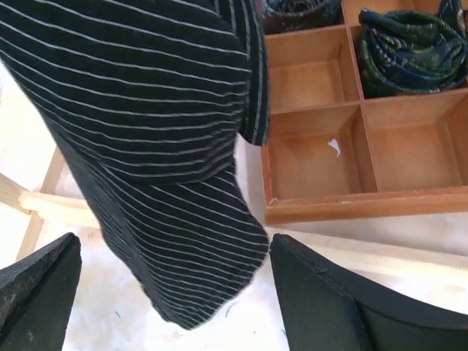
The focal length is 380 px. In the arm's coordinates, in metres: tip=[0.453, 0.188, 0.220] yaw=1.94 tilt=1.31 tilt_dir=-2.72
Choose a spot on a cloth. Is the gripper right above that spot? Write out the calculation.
Cloth: at (132, 53)
Where the gripper would land: (230, 306)
Offset right in the picture ≈ 0.004 m
Offset up in the picture ≈ 0.030 m
Picture right, in the arm's axes = (cos(yaw), sin(yaw)) = (cos(1.94), sin(1.94)) = (-0.361, 0.933)
Picture up, in the arm's axes = (-sin(yaw), cos(yaw)) = (-0.933, -0.361)
Move = offset right × picture right + offset up × picture up = 0.004 × (-0.361, 0.933) + 0.030 × (-0.933, -0.361) = (-0.029, -0.007) m
Goal = tip + move = (0.453, 0.188) + (-0.029, -0.007) = (0.424, 0.181) m
Distance to move = √((-0.029)² + (-0.007)²) = 0.030 m
Lined up (within 0.02 m)? 0.030 ≥ 0.02, so no
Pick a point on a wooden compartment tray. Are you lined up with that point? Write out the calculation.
Wooden compartment tray: at (448, 151)
Where the gripper would land: (230, 306)
Offset right in the picture ≈ 0.202 m
Offset up in the picture ≈ 0.125 m
Picture right, in the arm's axes = (cos(yaw), sin(yaw)) = (cos(1.94), sin(1.94)) = (-0.361, 0.933)
Picture up, in the arm's axes = (-sin(yaw), cos(yaw)) = (-0.933, -0.361)
Move = offset right × picture right + offset up × picture up = 0.202 × (-0.361, 0.933) + 0.125 × (-0.933, -0.361) = (-0.190, 0.143) m
Goal = tip + move = (0.453, 0.188) + (-0.190, 0.143) = (0.263, 0.331) m
Distance to move = √((-0.190)² + 0.143²) = 0.238 m
Lined up (within 0.02 m)? 0.238 ≥ 0.02, so no
